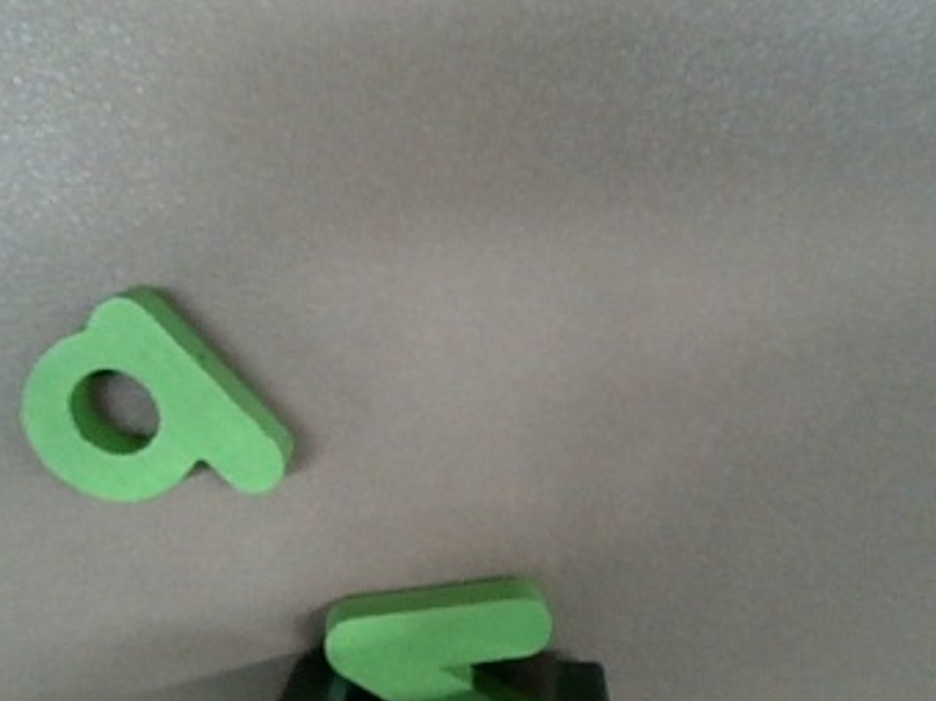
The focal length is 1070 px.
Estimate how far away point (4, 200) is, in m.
0.138
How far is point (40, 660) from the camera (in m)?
0.152
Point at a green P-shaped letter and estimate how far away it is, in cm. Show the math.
Location: (213, 420)
Edge pixels: (82, 492), (221, 362)
Size in pixels = √((221 − 82)² + (492 − 362)²) = 190 px
Actual size ≈ 2.5 cm
Distance from the camera = focal length × actual size ÷ size in pixels = 1070 × 2.5 ÷ 190 = 14.1 cm
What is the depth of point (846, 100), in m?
0.148
